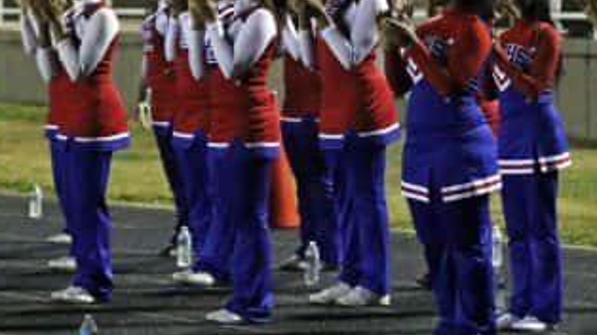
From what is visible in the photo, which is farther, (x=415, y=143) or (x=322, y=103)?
(x=322, y=103)

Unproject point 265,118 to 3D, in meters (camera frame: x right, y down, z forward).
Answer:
(-0.16, -0.24, 13.73)

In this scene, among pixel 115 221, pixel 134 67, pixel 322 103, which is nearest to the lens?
pixel 322 103

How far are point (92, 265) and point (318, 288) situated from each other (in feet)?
4.77

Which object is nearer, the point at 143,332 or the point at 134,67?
the point at 143,332

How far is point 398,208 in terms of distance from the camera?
21.1 meters

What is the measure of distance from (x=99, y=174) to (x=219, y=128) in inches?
37.6

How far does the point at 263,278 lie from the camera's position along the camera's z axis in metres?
13.8

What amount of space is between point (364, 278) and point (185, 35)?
5.83 ft

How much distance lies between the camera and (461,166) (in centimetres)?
1235

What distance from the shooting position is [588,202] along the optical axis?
69.1ft

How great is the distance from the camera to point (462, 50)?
12430 millimetres

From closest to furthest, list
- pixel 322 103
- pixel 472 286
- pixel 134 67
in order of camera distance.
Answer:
pixel 472 286 < pixel 322 103 < pixel 134 67

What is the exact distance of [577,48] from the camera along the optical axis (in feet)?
83.5

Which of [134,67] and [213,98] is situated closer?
[213,98]

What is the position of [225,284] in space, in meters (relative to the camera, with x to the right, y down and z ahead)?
(-0.41, 0.66, 15.67)

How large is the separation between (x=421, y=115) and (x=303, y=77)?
3353mm

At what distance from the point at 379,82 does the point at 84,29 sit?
5.11 ft

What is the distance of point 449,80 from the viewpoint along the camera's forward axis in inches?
487

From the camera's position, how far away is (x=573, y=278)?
1619 centimetres

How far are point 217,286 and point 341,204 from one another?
0.92 m

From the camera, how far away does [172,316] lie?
46.8 feet

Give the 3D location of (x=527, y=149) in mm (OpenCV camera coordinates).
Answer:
(1116, -88, 13524)
